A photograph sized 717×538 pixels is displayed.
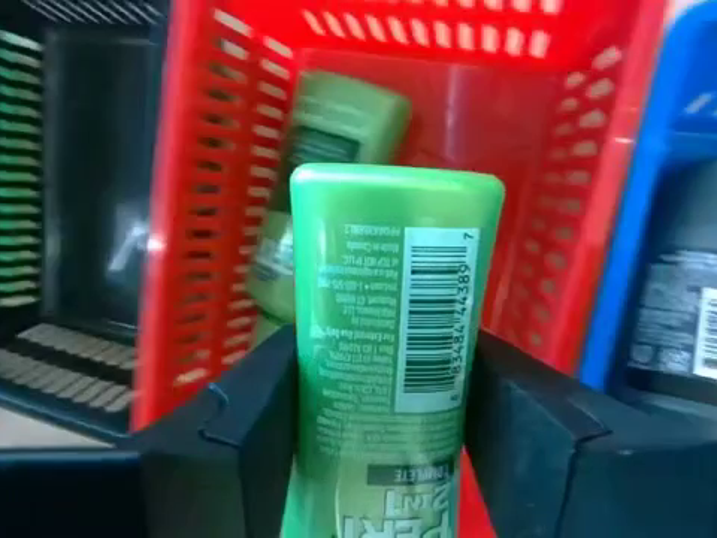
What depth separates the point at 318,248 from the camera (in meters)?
0.076

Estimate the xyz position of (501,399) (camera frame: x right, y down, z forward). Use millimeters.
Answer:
(25, 23, 85)

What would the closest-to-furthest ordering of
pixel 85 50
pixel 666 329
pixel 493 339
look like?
1. pixel 493 339
2. pixel 666 329
3. pixel 85 50

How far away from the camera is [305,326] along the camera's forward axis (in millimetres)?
81

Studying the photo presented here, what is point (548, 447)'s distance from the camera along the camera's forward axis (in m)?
0.072

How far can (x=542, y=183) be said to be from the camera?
0.152 metres

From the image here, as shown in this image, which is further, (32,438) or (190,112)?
(32,438)

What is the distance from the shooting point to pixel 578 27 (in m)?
0.126

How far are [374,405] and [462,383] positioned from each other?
0.64 inches

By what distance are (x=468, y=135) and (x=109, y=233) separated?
158 mm

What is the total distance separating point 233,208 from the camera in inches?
6.32

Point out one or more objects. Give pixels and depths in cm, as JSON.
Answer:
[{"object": "green bottle", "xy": [384, 336], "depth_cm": 7.6}, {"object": "red basket", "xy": [580, 178], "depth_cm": 11.8}]

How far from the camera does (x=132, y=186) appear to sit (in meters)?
0.206

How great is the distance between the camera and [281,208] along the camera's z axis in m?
0.160

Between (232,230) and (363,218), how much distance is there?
0.100m

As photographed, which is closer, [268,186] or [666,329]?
[666,329]

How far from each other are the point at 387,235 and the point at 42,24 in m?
0.213

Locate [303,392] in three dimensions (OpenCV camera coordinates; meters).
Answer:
(-0.010, 0.021, 0.084)
